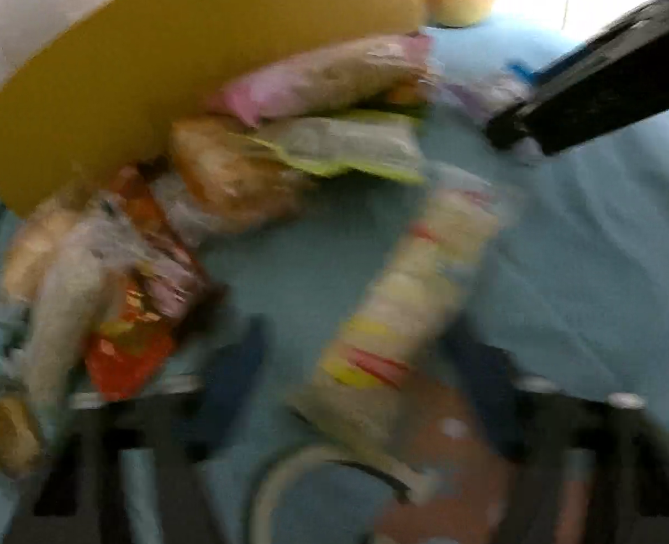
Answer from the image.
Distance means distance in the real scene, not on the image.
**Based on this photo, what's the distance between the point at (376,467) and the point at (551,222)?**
12.7cm.

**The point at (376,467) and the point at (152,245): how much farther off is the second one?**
2.5cm.

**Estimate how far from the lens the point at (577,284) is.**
11.6cm.

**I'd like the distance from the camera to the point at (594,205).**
13.0cm.

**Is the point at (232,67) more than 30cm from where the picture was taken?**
No.

